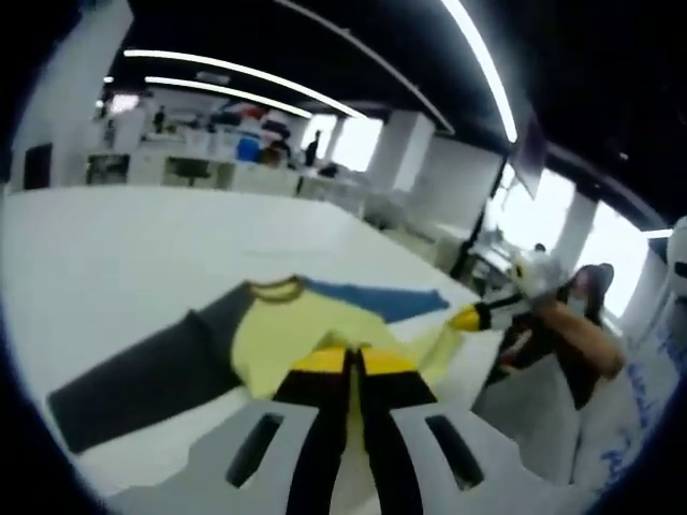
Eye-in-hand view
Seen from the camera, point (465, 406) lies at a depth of 30 cm.
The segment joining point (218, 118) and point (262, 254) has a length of 612 cm.
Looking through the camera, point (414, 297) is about 63 cm away.
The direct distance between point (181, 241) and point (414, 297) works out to 65 cm.
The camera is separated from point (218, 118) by 444 cm.
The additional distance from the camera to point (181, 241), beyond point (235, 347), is 18 cm.
